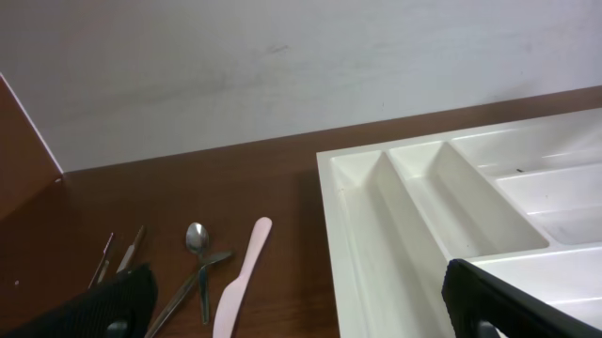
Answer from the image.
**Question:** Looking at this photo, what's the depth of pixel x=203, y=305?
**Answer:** About 0.301 meters

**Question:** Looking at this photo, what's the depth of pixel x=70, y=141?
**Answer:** About 0.627 meters

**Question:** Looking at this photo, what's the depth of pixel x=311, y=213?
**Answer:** About 0.397 meters

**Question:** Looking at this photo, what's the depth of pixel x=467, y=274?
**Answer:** About 0.084 meters

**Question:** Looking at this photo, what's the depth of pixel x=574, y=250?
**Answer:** About 0.225 meters

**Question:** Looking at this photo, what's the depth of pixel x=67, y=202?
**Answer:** About 0.535 meters

